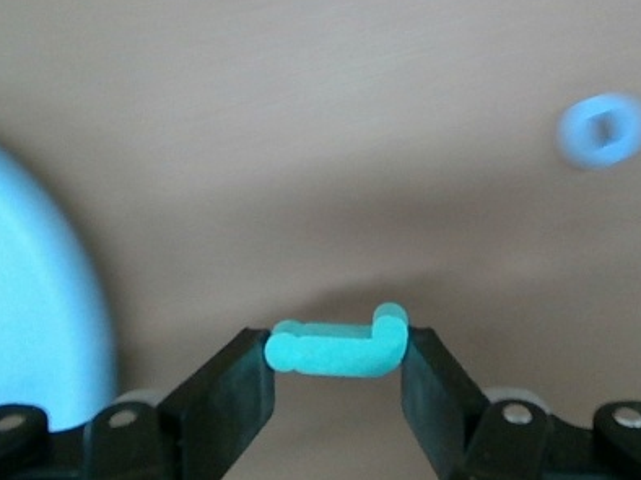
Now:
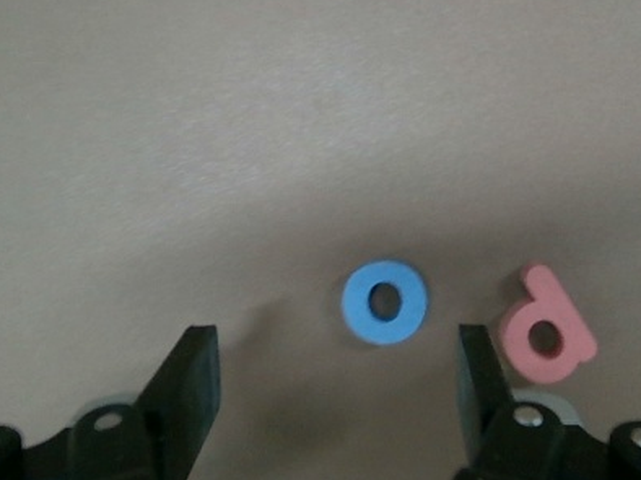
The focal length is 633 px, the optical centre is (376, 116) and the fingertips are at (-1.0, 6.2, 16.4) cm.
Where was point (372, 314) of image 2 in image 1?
[589, 140]
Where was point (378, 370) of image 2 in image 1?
[587, 189]
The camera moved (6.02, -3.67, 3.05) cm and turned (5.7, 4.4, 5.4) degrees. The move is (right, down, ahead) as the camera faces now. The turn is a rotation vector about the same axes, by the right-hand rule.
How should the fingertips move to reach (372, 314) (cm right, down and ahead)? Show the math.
In image 1: (589, 140)
Lens distortion: small
With the camera's turn undone = (589, 140) rotated by (-5.7, -4.4, -5.4) degrees = (542, 185)
Parallax in x = 542 - 372 = 170 px
Pixels from centre = 542 - 376 = 166 px
Depth = (focal length * move right - pixels from centre * move ahead) / parallax = (633 * 6.02 - 166 * 3.05) / 170 = (3810.66 - 506.3) / 170 = 3304.36 / 170 = 19.4 cm
Right of the camera = (x - centre x) * depth / focal length = (372 - 376) * 19.4 / 633 = -0.1 cm
Down from the camera = (y - centre y) * depth / focal length = (314 - 116) * 19.4 / 633 = 6.1 cm
Offset = (right, down, depth) - fingertips = (-0.1, 6.1, 19.4) - (-1.0, 6.2, 16.4) = (0.9, -0.1, 3.0) cm
Is that point where the fingertips would close? no
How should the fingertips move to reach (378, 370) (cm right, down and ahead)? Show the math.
In image 1: (587, 189)
Lens distortion: small
With the camera's turn undone = (587, 189) rotated by (-5.7, -4.4, -5.4) degrees = (546, 233)
Parallax in x = 546 - 378 = 168 px
Pixels from centre = 546 - 376 = 170 px
Depth = (focal length * move right - pixels from centre * move ahead) / parallax = (633 * 6.02 - 170 * 3.05) / 168 = (3810.66 - 518.5) / 168 = 3292.16 / 168 = 19.6 cm
Right of the camera = (x - centre x) * depth / focal length = (378 - 376) * 19.6 / 633 = 0.1 cm
Down from the camera = (y - centre y) * depth / focal length = (370 - 116) * 19.6 / 633 = 7.9 cm
Offset = (right, down, depth) - fingertips = (0.1, 7.9, 19.6) - (-1.0, 6.2, 16.4) = (1.1, 1.7, 3.2) cm
Is that point where the fingertips would close? no
